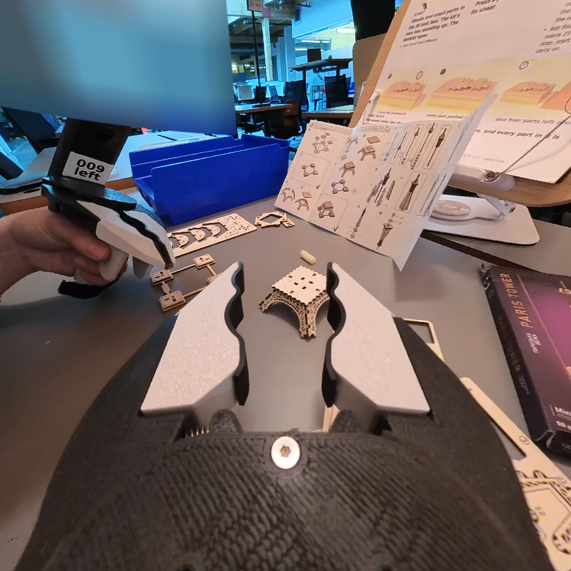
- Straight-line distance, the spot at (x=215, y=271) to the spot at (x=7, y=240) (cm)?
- Roughly 20.4 centimeters
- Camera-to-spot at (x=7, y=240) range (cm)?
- Roughly 23.9 centimeters
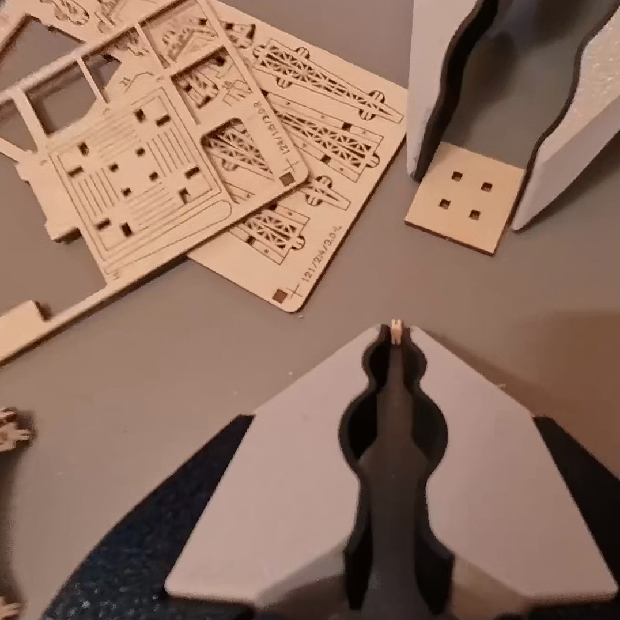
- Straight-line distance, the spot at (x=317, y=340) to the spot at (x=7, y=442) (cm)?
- Roughly 10.4 centimeters
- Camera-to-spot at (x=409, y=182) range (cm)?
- Roughly 16.8 centimeters
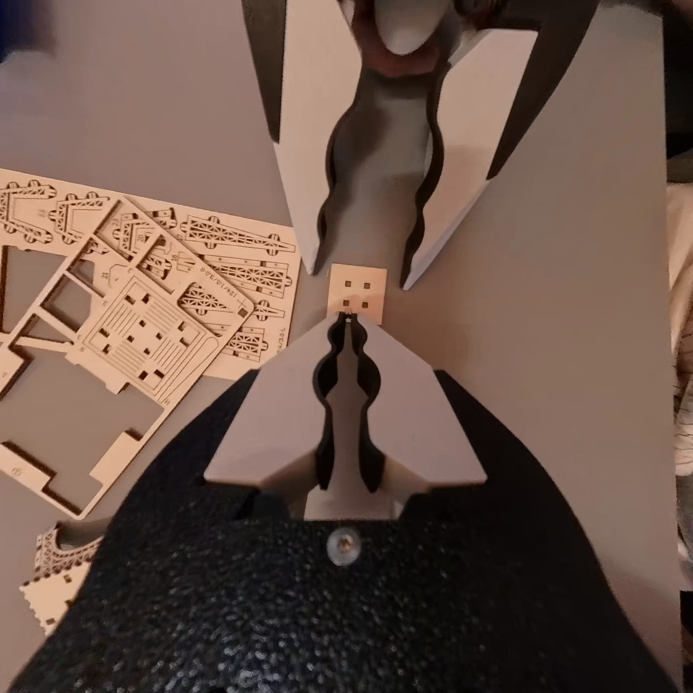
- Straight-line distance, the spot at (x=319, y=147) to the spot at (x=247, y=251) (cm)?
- Roughly 7.2 centimeters
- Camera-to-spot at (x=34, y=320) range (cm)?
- Roughly 16.0 centimeters
